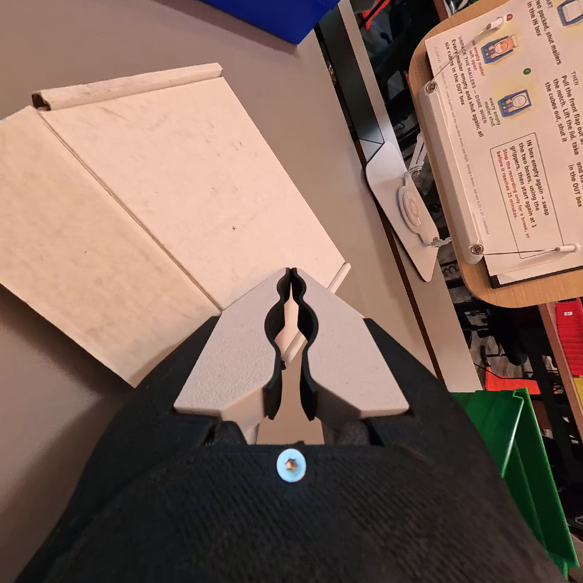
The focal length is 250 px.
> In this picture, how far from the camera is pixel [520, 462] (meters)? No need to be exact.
0.31 m.
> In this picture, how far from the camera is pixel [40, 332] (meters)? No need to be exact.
0.12 m.
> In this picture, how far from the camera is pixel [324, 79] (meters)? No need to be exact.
0.34 m.
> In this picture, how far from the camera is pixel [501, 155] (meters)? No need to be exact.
0.27 m.
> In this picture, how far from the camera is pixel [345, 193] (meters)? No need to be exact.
0.32 m.
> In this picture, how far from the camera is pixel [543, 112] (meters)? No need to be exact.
0.26 m.
